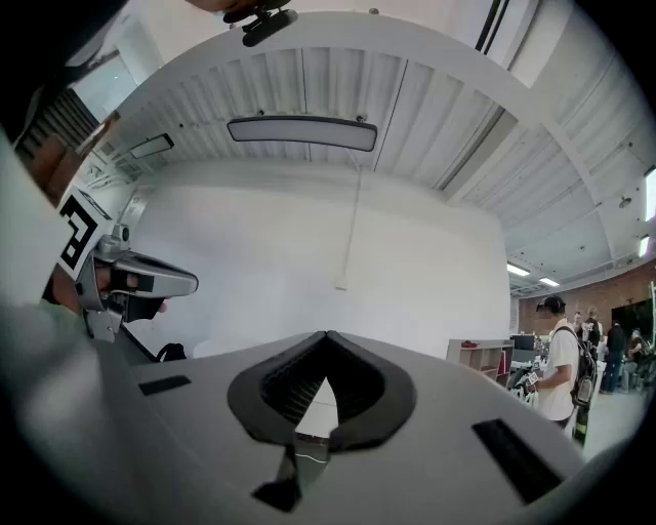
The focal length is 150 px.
The point at (299,183) is further than the point at (317,125) by how much in metres? Leave out the unit. -> 0.60
i need the depth for the point at (316,113)
Use metres. Leave out the unit. -> 1.05
The point at (246,186) — depth in metres? Leave out the unit. -> 1.46
how far is it the point at (316,113) to the point at (306,320)
Use metres. Leave out the unit. -> 1.71
What's the depth of the point at (306,320) in this frame in metres? Leave out the unit. -> 1.08
the depth at the point at (393,267) in metres? Leave out the unit. -> 1.20
How far away from the viewer does the point at (349,228) sit in metres? Leave out the unit. -> 1.30
What distance is there between the point at (299,183) and the point at (393,267) in metres? Leave out the unit. -> 1.18
